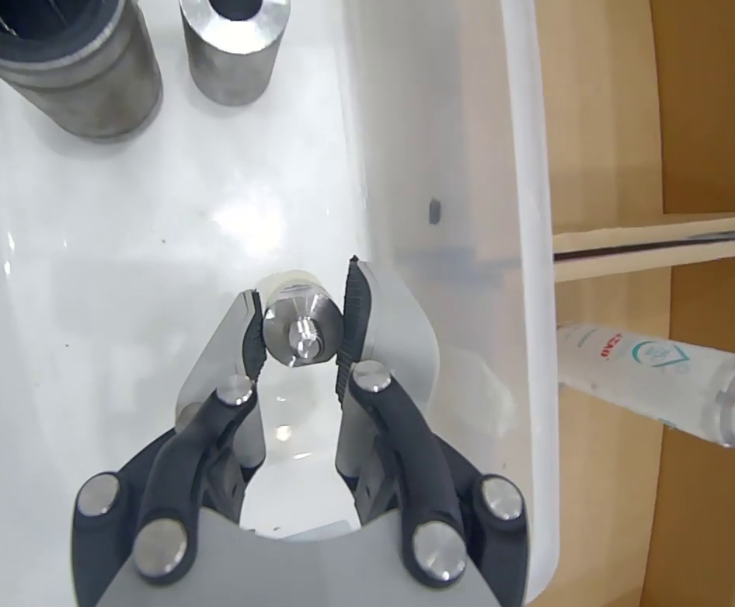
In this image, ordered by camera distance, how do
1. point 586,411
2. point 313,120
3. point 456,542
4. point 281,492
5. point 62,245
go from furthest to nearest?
point 586,411 > point 281,492 > point 313,120 > point 62,245 > point 456,542

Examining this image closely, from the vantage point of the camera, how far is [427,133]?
0.466 ft

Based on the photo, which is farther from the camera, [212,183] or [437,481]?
[212,183]

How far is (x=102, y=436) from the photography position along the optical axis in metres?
0.161

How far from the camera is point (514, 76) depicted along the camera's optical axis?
0.103m

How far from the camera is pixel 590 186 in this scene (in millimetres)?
240

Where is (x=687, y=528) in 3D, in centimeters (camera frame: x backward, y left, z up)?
(-29.1, -24.3, -17.0)

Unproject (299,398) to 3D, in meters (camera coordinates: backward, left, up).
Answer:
(-0.195, 0.037, -0.050)

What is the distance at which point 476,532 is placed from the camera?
0.228 feet

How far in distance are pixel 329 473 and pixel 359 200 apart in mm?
150

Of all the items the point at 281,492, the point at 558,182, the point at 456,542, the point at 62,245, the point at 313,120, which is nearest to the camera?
the point at 456,542

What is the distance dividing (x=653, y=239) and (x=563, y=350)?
79 millimetres

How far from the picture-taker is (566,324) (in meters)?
0.244

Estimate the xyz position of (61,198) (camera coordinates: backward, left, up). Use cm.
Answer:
(-14.2, 13.4, 4.6)

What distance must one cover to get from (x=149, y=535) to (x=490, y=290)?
11.3 centimetres

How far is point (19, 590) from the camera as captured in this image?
154 mm

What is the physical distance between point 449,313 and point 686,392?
4.51 inches

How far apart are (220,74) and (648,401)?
0.788 ft

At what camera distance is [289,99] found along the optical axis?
0.172 meters

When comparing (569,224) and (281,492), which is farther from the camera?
(569,224)

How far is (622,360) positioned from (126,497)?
0.218 meters

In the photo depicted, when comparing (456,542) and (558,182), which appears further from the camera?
(558,182)

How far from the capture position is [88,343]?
0.505 feet
